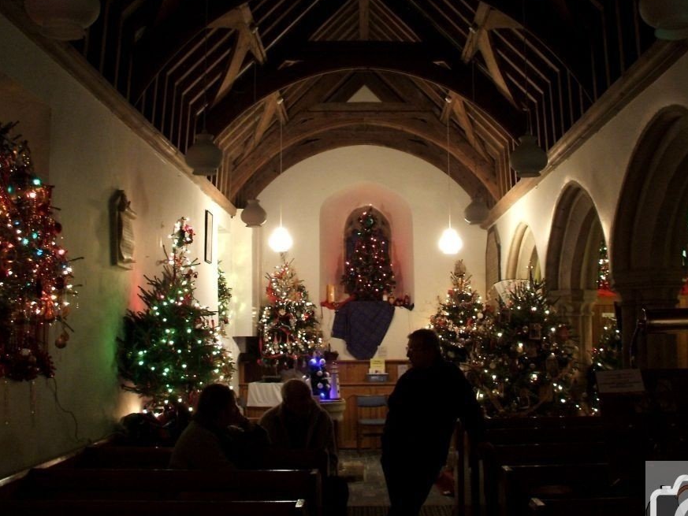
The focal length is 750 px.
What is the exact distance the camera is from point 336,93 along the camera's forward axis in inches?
490

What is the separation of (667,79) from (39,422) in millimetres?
4976

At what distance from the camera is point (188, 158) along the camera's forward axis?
6.65 m

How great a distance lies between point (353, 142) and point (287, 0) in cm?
454

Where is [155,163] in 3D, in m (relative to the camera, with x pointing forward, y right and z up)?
(7.71, -1.92, 0.97)

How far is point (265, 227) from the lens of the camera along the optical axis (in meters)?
13.2

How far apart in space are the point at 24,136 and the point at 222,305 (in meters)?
6.70

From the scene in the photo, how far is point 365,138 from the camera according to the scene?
1318 cm

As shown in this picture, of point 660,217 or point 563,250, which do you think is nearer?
point 660,217

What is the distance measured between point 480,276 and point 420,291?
1071 millimetres

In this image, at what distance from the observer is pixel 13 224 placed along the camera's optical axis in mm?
4288

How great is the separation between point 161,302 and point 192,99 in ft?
10.8

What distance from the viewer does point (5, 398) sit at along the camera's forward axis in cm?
447

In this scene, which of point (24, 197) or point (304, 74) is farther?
point (304, 74)

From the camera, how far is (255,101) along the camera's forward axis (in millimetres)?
9405

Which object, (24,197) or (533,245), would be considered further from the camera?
(533,245)

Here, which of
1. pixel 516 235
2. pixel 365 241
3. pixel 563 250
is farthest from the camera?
pixel 365 241

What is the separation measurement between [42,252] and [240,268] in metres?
7.87

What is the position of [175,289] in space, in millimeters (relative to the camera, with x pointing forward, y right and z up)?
(7082, -1584, -297)

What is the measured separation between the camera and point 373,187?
13.5 m

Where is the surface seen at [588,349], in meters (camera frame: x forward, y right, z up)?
(9.01, 2.97, -1.11)

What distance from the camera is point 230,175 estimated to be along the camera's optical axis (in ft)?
39.3

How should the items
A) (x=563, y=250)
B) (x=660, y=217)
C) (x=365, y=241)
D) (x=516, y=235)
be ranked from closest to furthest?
(x=660, y=217), (x=563, y=250), (x=516, y=235), (x=365, y=241)
